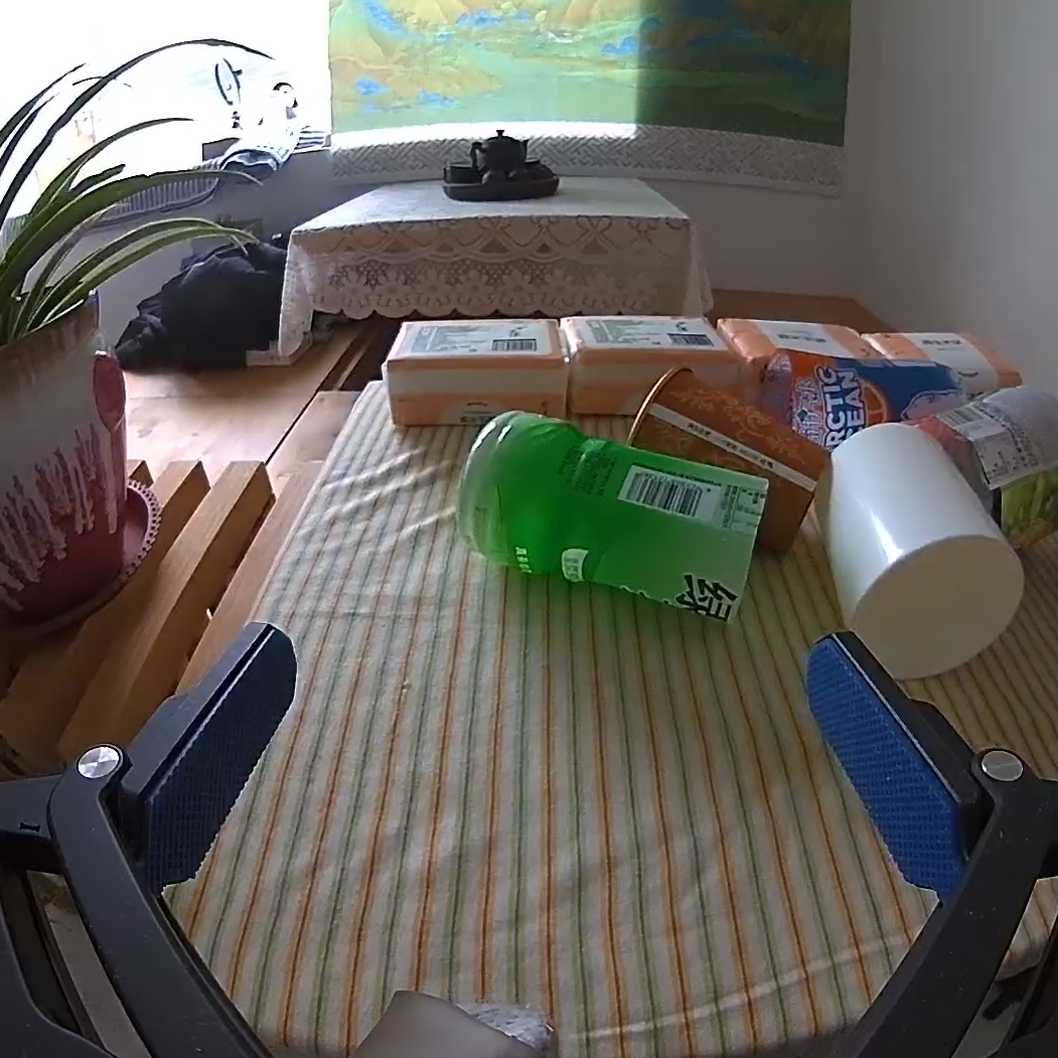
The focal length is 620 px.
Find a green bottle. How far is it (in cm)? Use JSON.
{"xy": [611, 510], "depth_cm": 22.7}
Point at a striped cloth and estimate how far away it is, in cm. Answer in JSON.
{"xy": [551, 817], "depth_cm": 16.9}
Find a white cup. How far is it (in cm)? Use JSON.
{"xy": [918, 556], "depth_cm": 18.1}
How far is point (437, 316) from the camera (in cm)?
107.3
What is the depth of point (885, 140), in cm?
142.5
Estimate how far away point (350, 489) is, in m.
0.325
